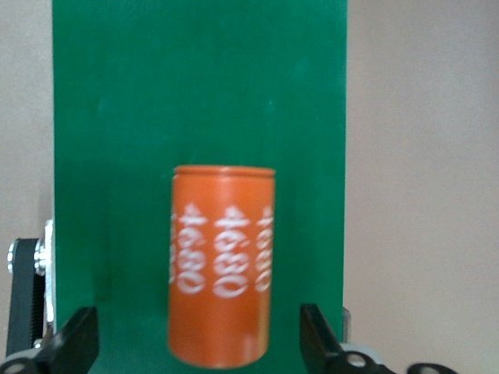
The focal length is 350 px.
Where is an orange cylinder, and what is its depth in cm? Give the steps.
Position in the image: (223, 204)
Edges: (217, 368), (224, 166)
Span in the image = √((224 - 217)² + (368 - 166)²) = 202 px
Actual span ≈ 7.8 cm
Distance = focal length · actual span / span in the image = 350 · 7.8 / 202 = 13.5 cm
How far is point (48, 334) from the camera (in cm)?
16.7
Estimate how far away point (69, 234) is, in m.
0.158
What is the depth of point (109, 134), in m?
0.160
